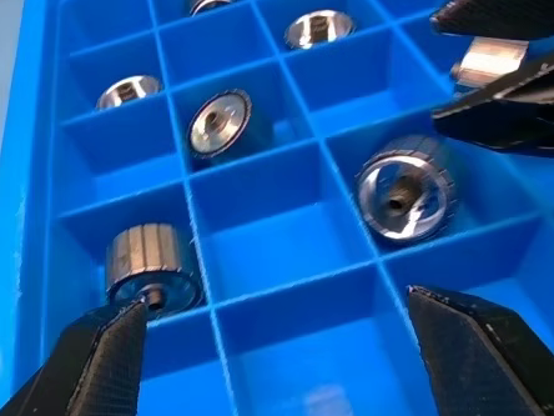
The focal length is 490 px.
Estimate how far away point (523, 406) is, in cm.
6.6
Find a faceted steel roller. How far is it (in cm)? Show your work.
Location: (150, 265)
Endpoints: (106, 277), (196, 264)
Apparent span = sqrt((196 - 106)^2 + (277 - 264)^2) = 91 px
True span: about 3.1 cm
Depth = focal length * true span / apparent span = 490 * 3.1 / 91 = 16.7 cm
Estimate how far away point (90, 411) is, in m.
0.07
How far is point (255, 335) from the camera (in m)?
0.17
